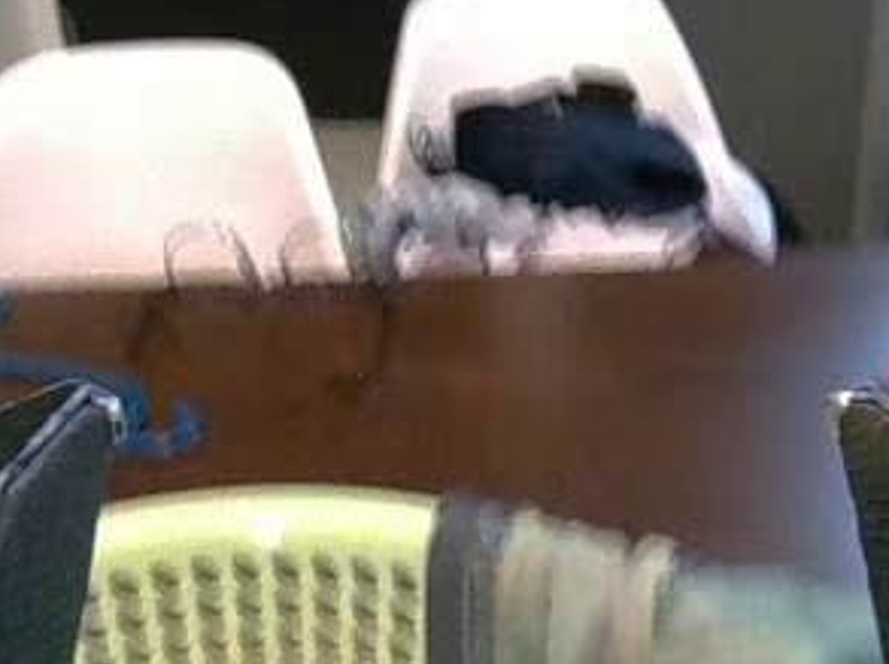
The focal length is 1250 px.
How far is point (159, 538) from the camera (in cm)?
35.5
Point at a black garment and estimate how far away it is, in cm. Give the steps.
Location: (559, 147)
Opposite edges: (453, 145), (684, 145)
Size in pixels = 684 - 453 = 231 px
True size ≈ 20.3 cm
Depth = focal length · true size / size in pixels = 1250 · 20.3 / 231 = 109.8 cm
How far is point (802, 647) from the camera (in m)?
0.26
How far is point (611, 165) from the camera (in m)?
1.05
